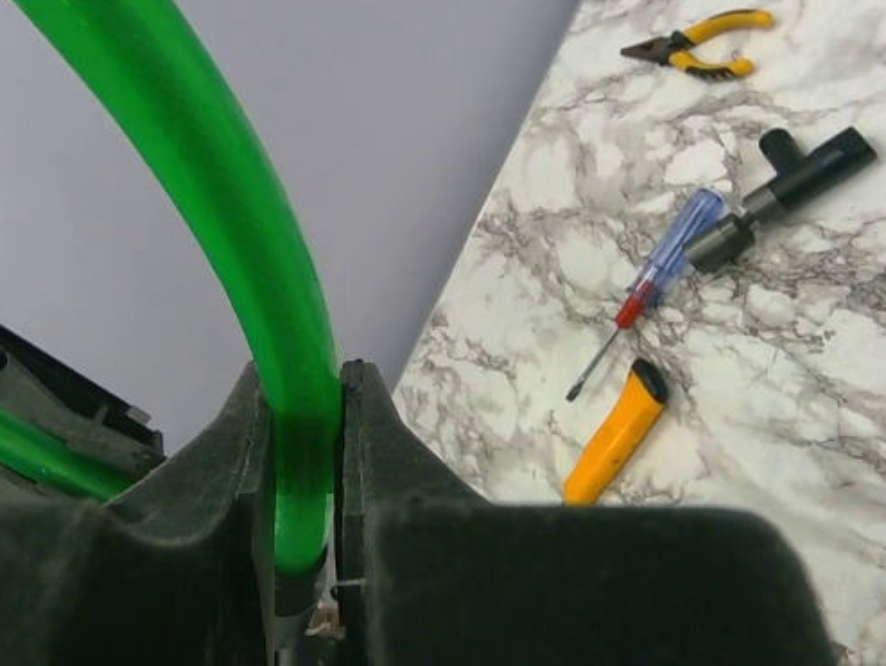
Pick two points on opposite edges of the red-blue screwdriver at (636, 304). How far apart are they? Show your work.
Real span ≈ 19.9 cm
Opposite edges: (569, 401), (715, 192)
Apparent span = √((715 − 569)² + (401 − 192)²) = 255 px
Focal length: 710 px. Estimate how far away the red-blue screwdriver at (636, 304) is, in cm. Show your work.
Distance from the camera = focal length × real span ÷ apparent span = 710 × 19.9 ÷ 255 = 55.4 cm
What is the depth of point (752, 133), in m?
0.52
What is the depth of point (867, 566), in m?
0.36
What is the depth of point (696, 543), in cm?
3.3
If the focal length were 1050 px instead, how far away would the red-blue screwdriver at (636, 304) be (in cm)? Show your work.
Distance from the camera = focal length × real span ÷ apparent span = 1050 × 19.9 ÷ 255 = 81.9 cm
